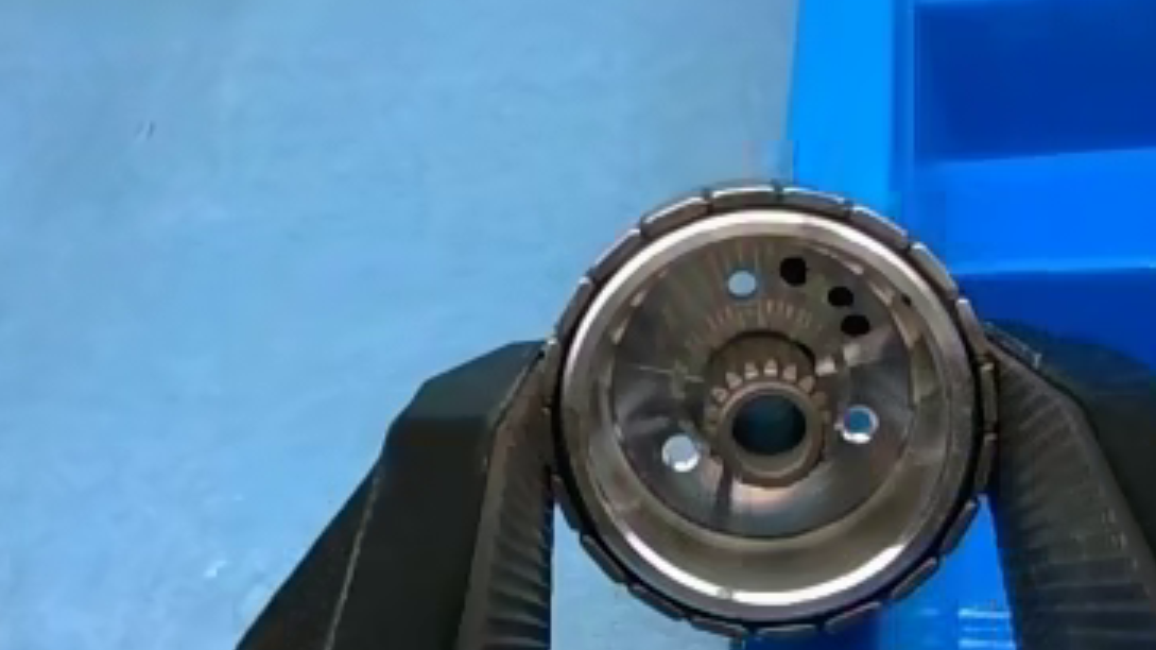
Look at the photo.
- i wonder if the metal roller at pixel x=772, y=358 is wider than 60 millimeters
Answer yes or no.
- No.
